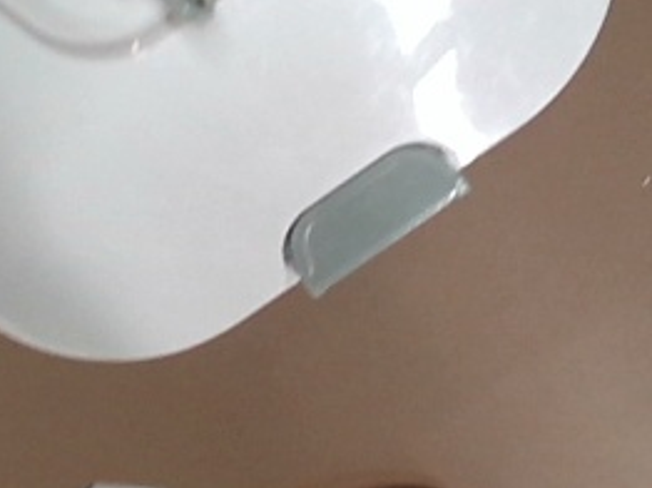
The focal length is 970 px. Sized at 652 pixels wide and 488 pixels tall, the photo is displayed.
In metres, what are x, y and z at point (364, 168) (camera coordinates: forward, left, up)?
(0.309, -0.013, 0.024)

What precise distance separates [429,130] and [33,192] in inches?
4.79

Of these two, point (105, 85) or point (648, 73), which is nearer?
point (105, 85)

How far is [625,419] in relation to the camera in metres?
0.664

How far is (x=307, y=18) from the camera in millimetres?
279

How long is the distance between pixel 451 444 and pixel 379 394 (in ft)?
0.255

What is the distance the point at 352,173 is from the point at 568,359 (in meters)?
0.353

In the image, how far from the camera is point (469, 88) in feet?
0.999

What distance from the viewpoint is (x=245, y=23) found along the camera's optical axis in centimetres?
27.5

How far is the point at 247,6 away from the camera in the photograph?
273mm

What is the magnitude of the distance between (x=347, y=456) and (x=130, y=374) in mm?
156

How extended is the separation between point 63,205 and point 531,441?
0.445 meters

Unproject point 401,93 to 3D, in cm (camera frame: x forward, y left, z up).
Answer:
(29.9, -2.4, 4.6)

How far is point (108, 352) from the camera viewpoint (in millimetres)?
321

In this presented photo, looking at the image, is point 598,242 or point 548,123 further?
point 598,242

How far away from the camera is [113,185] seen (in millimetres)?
290

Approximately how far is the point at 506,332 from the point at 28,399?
0.277 metres

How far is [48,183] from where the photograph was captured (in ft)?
0.932

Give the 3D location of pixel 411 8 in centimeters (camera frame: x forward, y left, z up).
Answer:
(28.5, -2.6, 6.9)

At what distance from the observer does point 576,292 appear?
0.583 meters

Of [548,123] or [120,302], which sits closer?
[120,302]

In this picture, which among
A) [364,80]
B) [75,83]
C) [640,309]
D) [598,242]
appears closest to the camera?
[75,83]

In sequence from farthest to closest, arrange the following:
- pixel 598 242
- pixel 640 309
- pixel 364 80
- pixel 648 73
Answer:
pixel 640 309 > pixel 598 242 > pixel 648 73 > pixel 364 80
